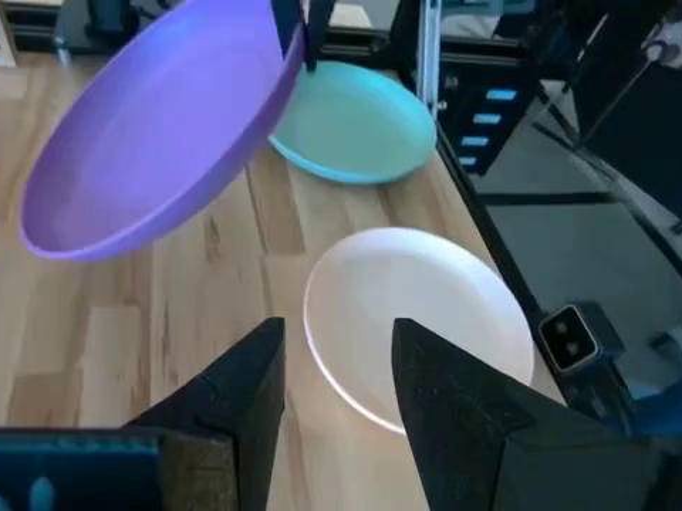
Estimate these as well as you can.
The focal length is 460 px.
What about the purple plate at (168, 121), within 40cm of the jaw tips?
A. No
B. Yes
B

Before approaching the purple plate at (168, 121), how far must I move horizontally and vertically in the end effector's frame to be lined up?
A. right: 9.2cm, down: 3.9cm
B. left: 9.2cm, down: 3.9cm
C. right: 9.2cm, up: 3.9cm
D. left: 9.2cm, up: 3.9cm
D

